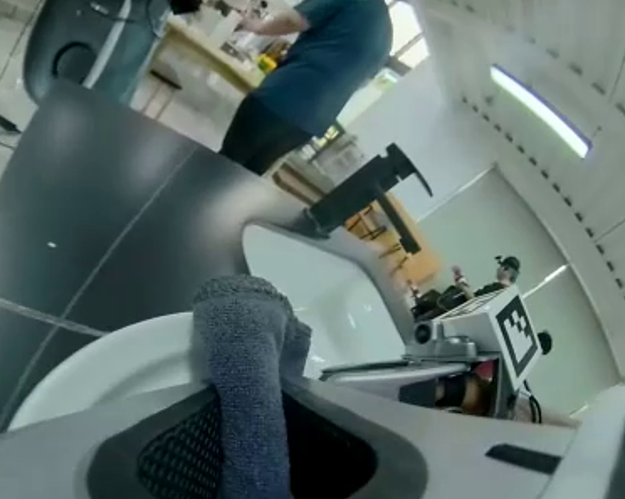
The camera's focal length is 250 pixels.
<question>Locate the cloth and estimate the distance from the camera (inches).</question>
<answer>252,402, 2.9 inches</answer>
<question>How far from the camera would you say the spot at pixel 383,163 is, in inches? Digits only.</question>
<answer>15.4</answer>
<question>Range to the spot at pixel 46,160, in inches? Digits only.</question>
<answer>3.6</answer>
